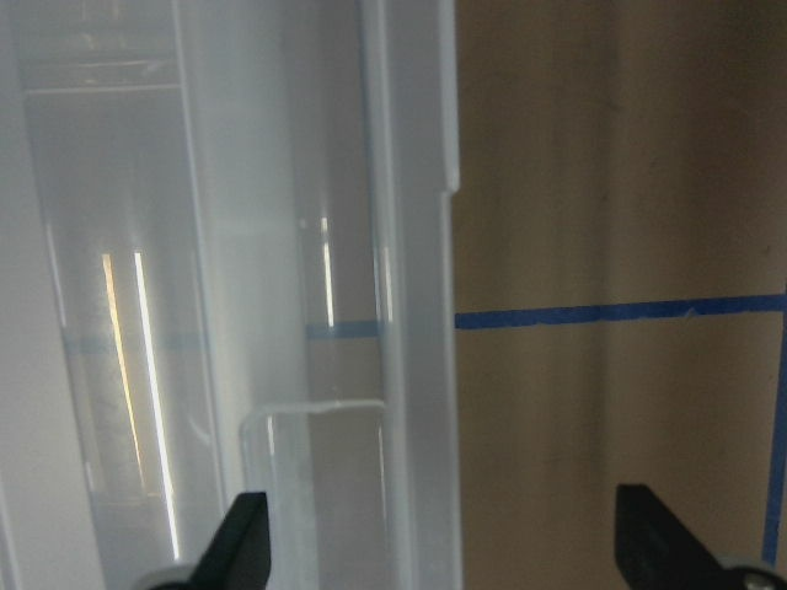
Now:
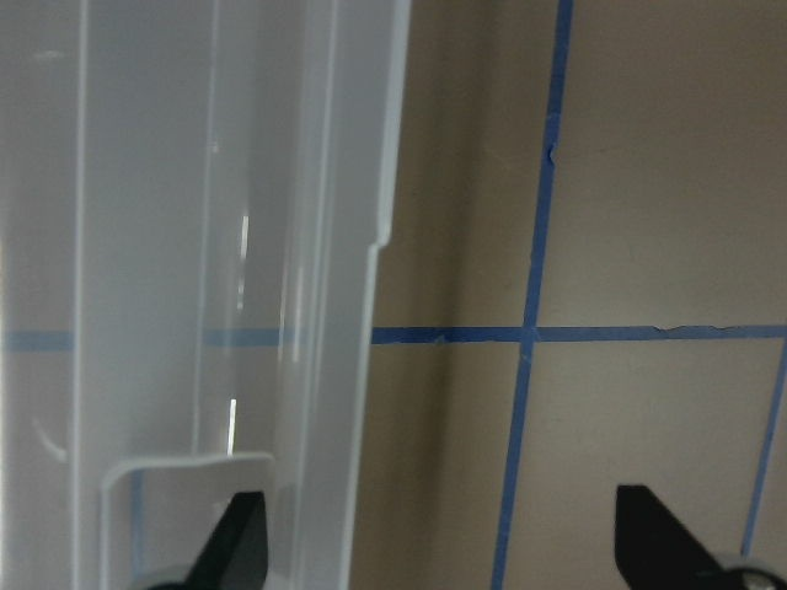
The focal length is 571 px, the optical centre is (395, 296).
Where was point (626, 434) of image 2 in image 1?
out of view
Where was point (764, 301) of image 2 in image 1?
out of view
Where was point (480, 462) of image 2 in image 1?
[741, 443]
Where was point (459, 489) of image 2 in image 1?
[718, 471]
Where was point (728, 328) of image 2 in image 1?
out of view
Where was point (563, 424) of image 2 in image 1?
out of view
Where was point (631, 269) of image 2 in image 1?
out of view
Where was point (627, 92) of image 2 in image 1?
out of view
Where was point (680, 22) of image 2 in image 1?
out of view
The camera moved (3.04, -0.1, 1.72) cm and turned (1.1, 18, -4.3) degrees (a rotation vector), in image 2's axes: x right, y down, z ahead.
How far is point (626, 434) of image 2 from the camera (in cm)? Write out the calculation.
Same point in image 1: out of view, so can't triangulate
Depth by eye ~ 40.4 cm
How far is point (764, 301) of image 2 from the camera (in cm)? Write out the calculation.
Same point in image 1: out of view, so can't triangulate
Depth by eye ~ 42.3 cm
